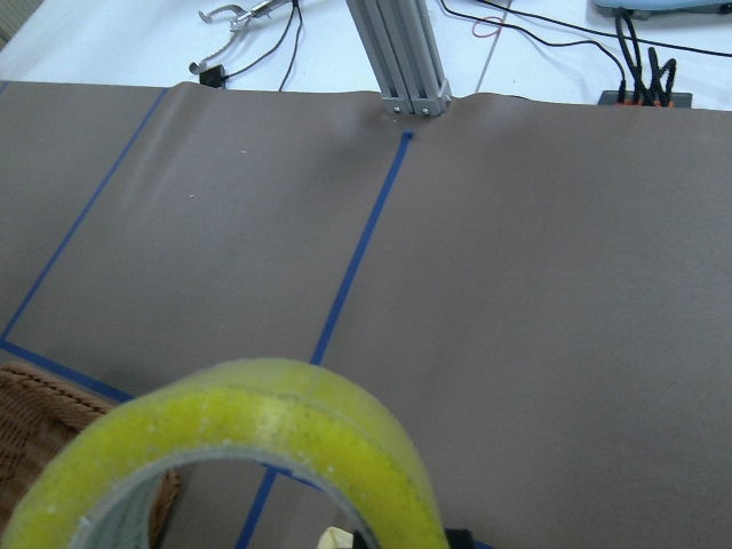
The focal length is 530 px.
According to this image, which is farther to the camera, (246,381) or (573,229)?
(573,229)

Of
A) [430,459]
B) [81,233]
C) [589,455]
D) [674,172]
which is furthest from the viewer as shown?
[81,233]

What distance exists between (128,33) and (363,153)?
2.654 ft

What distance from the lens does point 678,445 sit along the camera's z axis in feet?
1.132

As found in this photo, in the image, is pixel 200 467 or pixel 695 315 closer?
pixel 695 315

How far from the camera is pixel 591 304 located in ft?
1.341

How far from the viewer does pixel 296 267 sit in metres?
0.521

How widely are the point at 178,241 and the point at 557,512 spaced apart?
45.9cm

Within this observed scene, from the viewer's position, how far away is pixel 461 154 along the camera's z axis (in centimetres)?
52.1

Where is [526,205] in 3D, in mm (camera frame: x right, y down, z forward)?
(143, -60, 471)

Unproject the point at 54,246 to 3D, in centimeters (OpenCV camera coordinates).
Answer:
(-39.3, -3.3, 66.3)

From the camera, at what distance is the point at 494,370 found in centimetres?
40.8

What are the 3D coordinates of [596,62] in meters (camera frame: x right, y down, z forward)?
(0.287, -0.262, 0.656)

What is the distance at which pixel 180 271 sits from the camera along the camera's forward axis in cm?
56.9

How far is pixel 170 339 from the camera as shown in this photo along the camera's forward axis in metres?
0.528

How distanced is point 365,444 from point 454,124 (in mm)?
479

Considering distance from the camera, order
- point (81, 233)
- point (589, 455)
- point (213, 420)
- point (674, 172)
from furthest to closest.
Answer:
point (81, 233) > point (674, 172) > point (589, 455) > point (213, 420)

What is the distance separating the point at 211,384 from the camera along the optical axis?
0.113 m

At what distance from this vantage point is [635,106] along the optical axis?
1.586 ft

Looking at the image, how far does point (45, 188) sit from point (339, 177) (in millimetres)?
453

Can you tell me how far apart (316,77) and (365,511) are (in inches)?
31.76

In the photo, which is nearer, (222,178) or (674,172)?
(674,172)

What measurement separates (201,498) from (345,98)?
44.3 cm
